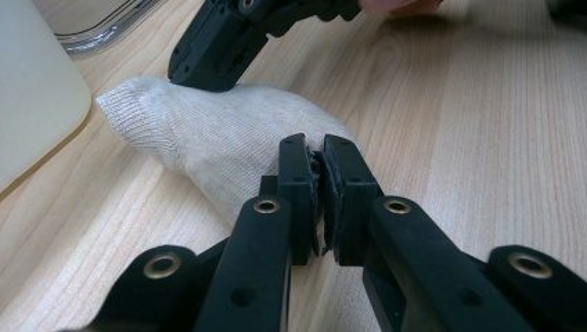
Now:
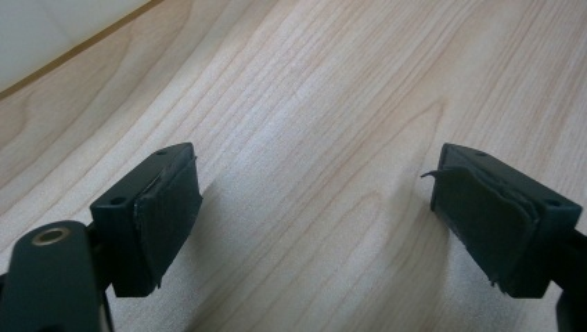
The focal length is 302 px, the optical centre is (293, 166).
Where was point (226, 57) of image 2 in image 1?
out of view
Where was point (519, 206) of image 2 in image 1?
on the gripper
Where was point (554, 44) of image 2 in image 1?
out of view
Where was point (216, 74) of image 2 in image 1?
out of view
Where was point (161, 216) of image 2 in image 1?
on the gripper
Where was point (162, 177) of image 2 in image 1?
on the gripper
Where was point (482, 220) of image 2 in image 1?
on the gripper
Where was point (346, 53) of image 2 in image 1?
out of view
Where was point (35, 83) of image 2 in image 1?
out of view
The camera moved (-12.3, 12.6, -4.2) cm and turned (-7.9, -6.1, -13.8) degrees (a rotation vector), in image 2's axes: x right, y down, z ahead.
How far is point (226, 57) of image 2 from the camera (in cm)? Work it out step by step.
Same point in image 1: out of view, so can't triangulate
Depth ≈ 12.8 cm
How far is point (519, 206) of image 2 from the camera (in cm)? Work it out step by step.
Same point in image 1: it moves with the camera, so can't triangulate
Depth ≈ 5.6 cm
